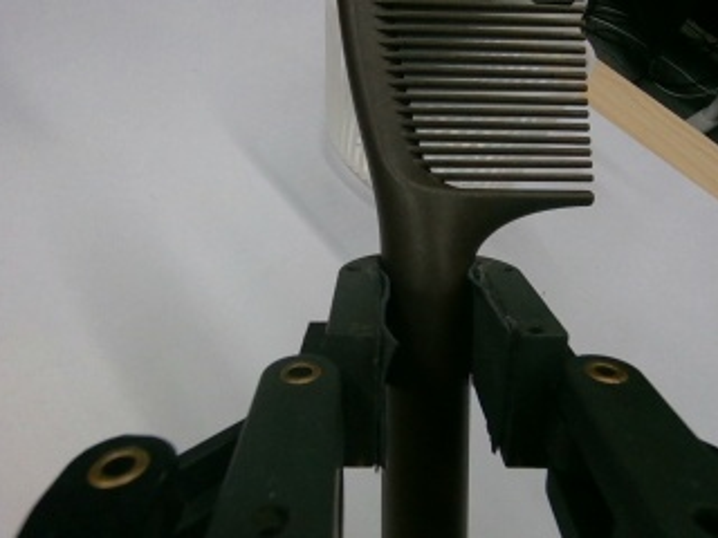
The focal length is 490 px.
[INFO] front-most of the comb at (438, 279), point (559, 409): point (559, 409)
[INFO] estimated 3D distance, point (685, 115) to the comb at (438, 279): 1.698 m
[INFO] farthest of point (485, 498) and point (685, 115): point (685, 115)
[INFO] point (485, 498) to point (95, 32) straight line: 0.375 m
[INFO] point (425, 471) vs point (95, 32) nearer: point (425, 471)
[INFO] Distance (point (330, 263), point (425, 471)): 0.174 m
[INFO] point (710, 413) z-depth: 0.233 m
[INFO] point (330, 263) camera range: 0.259 m
